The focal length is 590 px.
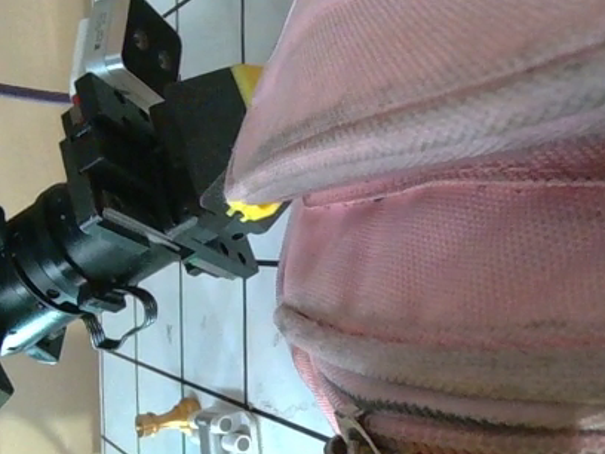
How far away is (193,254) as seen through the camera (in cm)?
25.8

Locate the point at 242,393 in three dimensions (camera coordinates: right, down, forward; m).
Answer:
(-0.042, 0.116, 0.402)

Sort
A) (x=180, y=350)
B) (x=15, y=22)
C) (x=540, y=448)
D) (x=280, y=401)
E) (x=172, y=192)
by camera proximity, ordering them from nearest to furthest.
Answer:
(x=540, y=448), (x=172, y=192), (x=280, y=401), (x=180, y=350), (x=15, y=22)

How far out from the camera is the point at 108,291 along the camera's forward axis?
266 mm

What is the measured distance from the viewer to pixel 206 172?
0.775 feet

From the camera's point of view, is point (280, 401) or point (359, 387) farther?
point (280, 401)

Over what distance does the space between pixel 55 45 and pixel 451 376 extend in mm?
728

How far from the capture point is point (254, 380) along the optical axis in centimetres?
39.0

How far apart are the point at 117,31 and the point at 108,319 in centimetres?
40.3

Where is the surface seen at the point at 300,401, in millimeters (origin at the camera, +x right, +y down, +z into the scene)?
(-1, 105, 347)

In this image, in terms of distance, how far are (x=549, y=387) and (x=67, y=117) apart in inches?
8.85

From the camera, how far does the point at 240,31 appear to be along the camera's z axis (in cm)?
40.7

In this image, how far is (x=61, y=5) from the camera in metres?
0.706

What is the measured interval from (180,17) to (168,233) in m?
0.300

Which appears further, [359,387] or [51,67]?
[51,67]

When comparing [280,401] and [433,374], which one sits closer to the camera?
[433,374]

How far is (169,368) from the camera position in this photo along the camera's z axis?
1.637 feet

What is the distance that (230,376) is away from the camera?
416 mm

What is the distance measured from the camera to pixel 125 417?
588mm

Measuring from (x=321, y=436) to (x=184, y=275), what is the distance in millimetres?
200

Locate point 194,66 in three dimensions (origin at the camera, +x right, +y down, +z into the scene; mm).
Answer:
(-81, -121, 462)

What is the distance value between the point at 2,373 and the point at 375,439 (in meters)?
0.242

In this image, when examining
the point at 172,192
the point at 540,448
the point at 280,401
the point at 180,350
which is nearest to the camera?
the point at 540,448
